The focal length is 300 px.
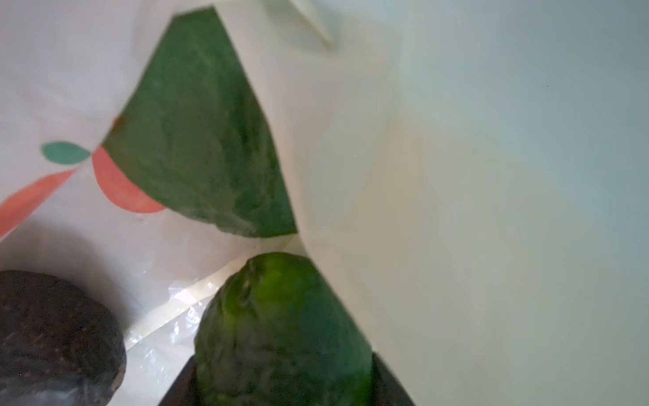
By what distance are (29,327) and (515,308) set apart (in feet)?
0.618

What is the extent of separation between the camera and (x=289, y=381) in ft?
0.225

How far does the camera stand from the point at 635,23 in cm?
11.2

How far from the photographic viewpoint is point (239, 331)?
71 mm

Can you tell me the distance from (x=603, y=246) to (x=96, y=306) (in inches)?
8.13

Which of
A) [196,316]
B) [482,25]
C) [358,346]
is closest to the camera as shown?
[358,346]

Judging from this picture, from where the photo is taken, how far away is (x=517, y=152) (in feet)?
0.395

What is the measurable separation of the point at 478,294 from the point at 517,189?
0.139ft

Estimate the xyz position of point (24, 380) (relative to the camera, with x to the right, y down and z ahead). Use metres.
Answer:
(-0.101, 0.056, 0.090)

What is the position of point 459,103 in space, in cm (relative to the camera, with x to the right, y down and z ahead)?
(4.9, -3.4, 11.6)

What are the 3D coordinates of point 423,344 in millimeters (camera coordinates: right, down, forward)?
(42, 58, 136)

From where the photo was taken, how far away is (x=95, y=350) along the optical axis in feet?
0.344

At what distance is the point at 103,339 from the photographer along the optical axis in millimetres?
109

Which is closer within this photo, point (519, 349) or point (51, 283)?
point (51, 283)

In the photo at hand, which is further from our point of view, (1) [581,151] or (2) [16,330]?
(1) [581,151]

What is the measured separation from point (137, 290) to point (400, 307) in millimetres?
118

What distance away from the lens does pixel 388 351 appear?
13.7 centimetres

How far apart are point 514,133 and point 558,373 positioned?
0.327ft

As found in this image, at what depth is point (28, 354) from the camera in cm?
9.2

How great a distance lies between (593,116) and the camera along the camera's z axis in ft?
0.389

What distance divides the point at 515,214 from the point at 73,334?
0.575 feet

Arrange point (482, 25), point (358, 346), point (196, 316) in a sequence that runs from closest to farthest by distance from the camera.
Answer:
point (358, 346) < point (482, 25) < point (196, 316)

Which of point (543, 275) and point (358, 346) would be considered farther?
point (543, 275)
